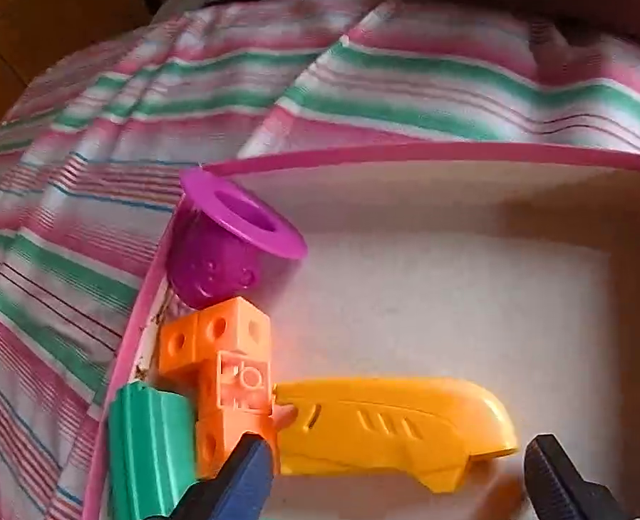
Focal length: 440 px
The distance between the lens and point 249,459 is 96mm.
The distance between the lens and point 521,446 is 111mm.
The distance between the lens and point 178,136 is 271mm.
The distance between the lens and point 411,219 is 166mm.
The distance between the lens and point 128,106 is 332mm.
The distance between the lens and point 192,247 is 158mm.
